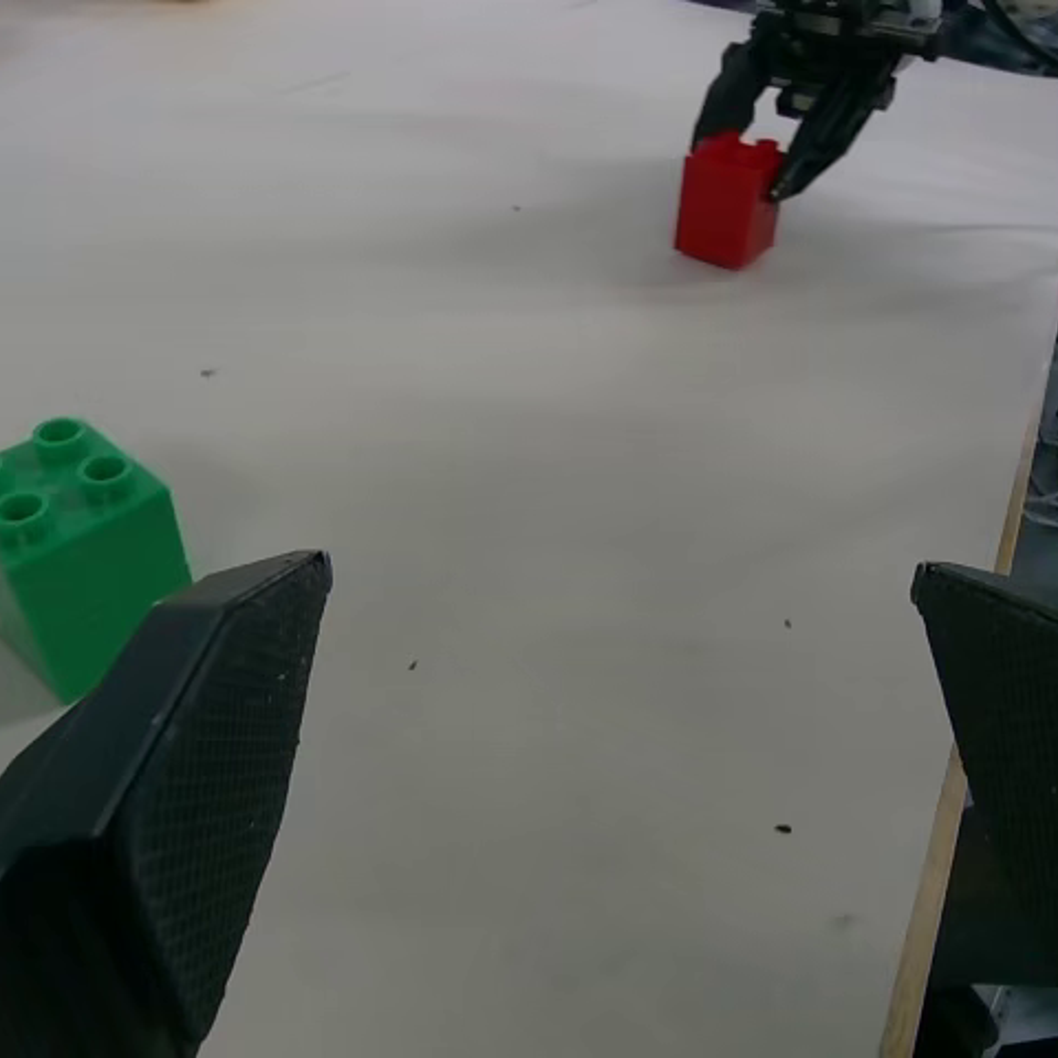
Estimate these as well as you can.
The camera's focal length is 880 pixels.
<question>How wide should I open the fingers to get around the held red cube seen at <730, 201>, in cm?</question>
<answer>3.7 centimetres</answer>
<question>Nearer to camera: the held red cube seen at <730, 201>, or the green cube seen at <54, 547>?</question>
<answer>the green cube</answer>
